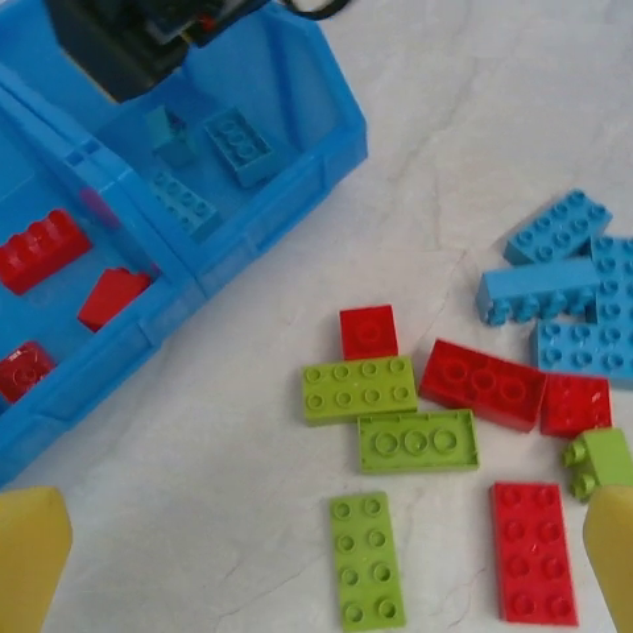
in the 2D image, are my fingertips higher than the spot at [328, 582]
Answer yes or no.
Yes.
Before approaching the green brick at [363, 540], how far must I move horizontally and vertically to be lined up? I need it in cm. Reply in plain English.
2.1 centimetres right and 14.8 centimetres down, then it's aligned.
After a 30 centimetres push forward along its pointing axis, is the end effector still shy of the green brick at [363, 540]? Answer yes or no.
no
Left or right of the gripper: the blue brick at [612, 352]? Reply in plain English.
That's right.
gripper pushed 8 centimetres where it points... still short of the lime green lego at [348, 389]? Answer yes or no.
yes
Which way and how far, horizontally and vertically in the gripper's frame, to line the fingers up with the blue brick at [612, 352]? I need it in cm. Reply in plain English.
To line the gripper up with the blue brick at [612, 352] in its own frame, it should move 15.9 centimetres right and 6.9 centimetres down.
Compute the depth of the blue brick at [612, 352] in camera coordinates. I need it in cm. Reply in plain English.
I'd say 28.2 centimetres.
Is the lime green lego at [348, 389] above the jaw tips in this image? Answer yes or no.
Yes.
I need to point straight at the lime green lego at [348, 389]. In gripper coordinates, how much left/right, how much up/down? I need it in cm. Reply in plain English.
To center the lime green lego at [348, 389] on the tool axis, the gripper moves 1.5 centimetres right and 9.4 centimetres down.
